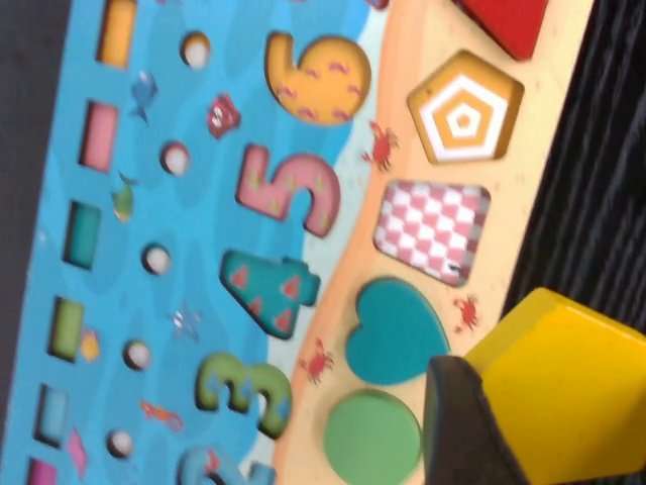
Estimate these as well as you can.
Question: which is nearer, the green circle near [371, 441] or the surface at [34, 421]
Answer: Checking the green circle near [371, 441] against the surface at [34, 421], the one with less depth is the green circle near [371, 441].

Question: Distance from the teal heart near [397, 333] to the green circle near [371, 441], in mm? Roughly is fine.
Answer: The direct distance between the green circle near [371, 441] and the teal heart near [397, 333] works out to 41 millimetres.

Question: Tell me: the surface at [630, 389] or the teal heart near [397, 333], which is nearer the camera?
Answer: The nearer to the camera, of the surface at [630, 389] and the teal heart near [397, 333], is the surface at [630, 389].

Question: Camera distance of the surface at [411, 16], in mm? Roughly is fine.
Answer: From the viewpoint of this photo, the surface at [411, 16] is 206 millimetres away.

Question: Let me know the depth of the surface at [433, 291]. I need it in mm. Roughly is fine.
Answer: The distance between the lens and the surface at [433, 291] is 216 millimetres.

